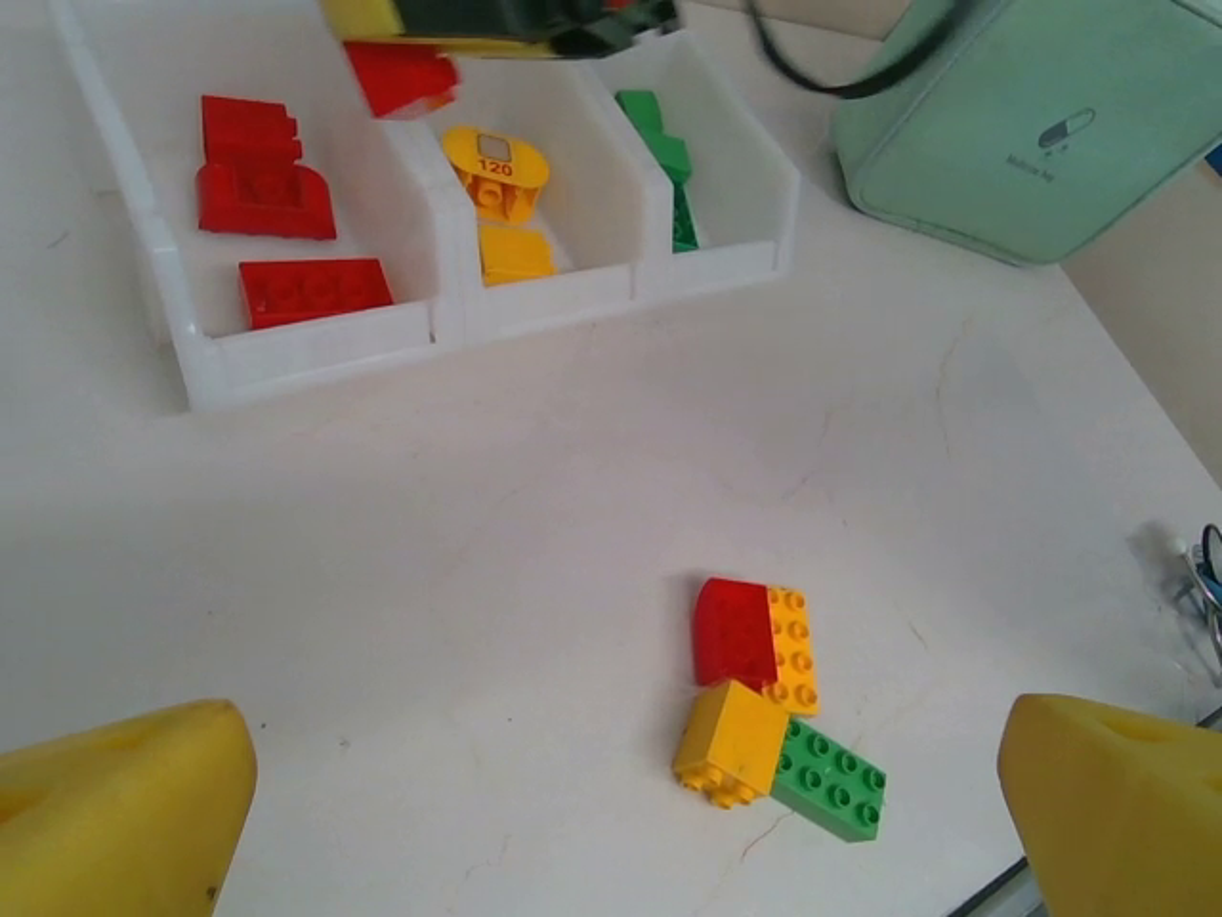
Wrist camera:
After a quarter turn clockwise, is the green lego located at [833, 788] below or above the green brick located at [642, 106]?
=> below
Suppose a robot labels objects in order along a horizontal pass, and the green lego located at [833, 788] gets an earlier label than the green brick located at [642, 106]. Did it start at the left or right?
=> right
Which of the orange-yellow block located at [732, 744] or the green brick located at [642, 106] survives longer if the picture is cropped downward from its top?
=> the orange-yellow block
